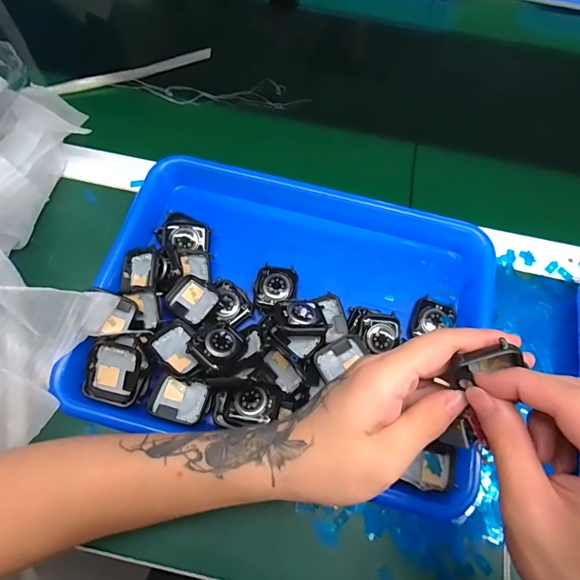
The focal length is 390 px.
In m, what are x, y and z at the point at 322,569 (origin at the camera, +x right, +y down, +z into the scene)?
(0.024, 0.207, 0.287)

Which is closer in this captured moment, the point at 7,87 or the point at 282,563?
the point at 282,563

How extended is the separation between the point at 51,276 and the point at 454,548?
1.401 ft

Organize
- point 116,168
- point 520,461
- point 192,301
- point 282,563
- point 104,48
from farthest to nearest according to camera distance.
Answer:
point 104,48 → point 116,168 → point 192,301 → point 282,563 → point 520,461

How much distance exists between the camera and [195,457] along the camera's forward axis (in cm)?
21.7

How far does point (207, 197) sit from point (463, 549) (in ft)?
1.21

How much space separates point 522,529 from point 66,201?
0.43 metres

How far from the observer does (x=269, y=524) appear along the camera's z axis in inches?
11.39

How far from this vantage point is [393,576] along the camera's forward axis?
0.29 m

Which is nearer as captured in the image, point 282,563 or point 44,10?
point 282,563

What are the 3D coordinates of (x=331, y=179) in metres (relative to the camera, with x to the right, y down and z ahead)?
(0.077, -0.206, 0.721)

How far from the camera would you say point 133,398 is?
300mm

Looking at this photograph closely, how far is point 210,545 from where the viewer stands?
278 mm

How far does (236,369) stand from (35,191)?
0.25 m

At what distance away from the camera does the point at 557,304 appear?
370 millimetres

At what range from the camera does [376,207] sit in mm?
369

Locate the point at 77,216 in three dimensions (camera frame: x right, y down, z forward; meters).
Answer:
(-0.212, -0.073, 0.387)

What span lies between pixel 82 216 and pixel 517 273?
1.425ft

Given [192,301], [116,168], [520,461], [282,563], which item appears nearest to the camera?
[520,461]

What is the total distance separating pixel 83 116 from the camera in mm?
432

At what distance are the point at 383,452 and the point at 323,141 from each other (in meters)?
0.59

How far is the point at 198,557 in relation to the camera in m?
0.28
